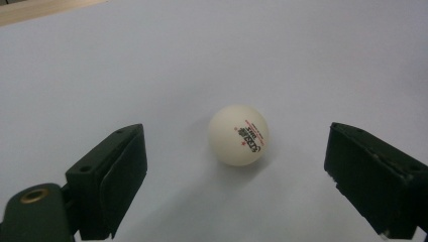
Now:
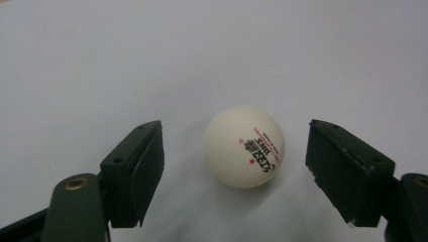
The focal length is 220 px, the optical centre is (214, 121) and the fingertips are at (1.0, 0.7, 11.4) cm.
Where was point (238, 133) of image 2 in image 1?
[233, 123]
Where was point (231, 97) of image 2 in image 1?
[229, 99]
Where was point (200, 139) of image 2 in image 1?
[202, 135]
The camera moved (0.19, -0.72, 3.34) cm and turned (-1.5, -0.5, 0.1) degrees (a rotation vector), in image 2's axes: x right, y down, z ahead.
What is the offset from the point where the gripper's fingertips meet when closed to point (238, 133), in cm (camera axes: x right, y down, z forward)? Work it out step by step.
Match in image 1: (233, 123)
Lens distortion: small
Without the rotation = (233, 123) rotated by (1.5, 0.5, -0.1) degrees = (235, 117)
Shift in y = 117 - 133 = -16 px
Pixels from centre = 117 - 121 = -4 px
Depth = (focal length * move down - pixels from centre * move ahead) / shift = (220 * (-0.72) - (-4) * 3.34) / (-16) = (-158.4 - (-13.36)) / (-16) = -145.04 / (-16) = 9.1 cm
Right of the camera = (x - centre x) * depth / focal length = (238 - 214) * 9.1 / 220 = 1.0 cm
Down from the camera = (y - centre y) * depth / focal length = (133 - 121) * 9.1 / 220 = 0.5 cm
Offset = (right, down, depth) - fingertips = (1.0, 0.5, 9.1) - (1.0, 0.7, 11.4) = (0.0, -0.2, -2.3) cm
Between the fingers? yes
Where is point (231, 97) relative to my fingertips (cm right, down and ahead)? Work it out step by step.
Match in image 1: (229, 99)
Lens distortion: small
Without the rotation = (229, 99) rotated by (1.5, 0.5, -0.1) degrees = (231, 93)
Shift in y = 93 - 97 = -4 px, too small to triangulate
Estimated depth ≈ 15.4 cm
Right of the camera = (x - centre x) * depth / focal length = (231 - 214) * 15.4 / 220 = 1.2 cm
Down from the camera = (y - centre y) * depth / focal length = (97 - 121) * 15.4 / 220 = -1.7 cm
Offset = (right, down, depth) - fingertips = (1.2, -1.7, 15.4) - (1.0, 0.7, 11.4) = (0.2, -2.4, 4.0) cm
Between the fingers? no
